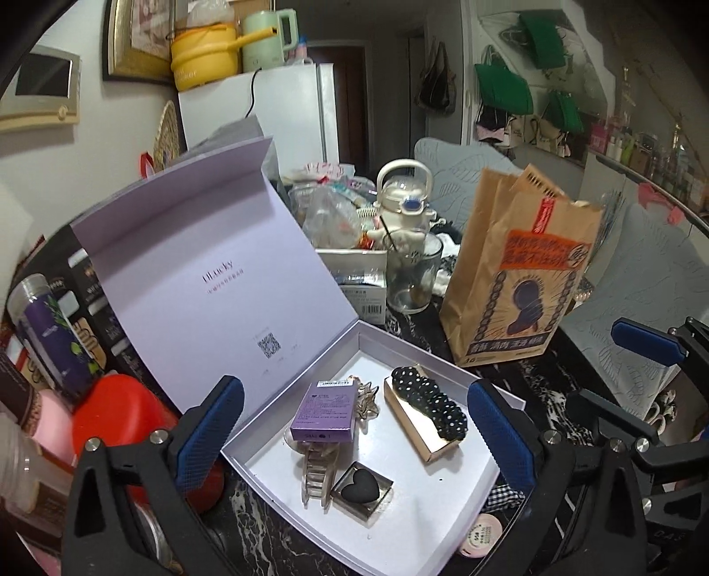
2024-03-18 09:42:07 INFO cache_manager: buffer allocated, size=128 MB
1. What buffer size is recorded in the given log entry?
The log entry records a buffer size of 128 MB.
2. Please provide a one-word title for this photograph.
Clutter
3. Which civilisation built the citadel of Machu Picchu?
The citadel of Machu Picchu was built by the Inca civilisation.
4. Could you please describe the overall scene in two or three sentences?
The photograph shows a crowded indoor tabletop with a dark marbled surface, on which an open pale lavender box holds several small items. Around it are a brown paper bag, a glass jug, a white kettle and assorted bottles and containers. A white appliance with cookware on top stands behind the table, and green bags hang on the wall at the upper right.
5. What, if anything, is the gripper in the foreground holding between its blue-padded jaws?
The gripper is not holding anything between its jaws.
6. closest to cam between the white kettle at pixel (406, 200) and the point at pixel (367, 395)?
point at pixel (367, 395)
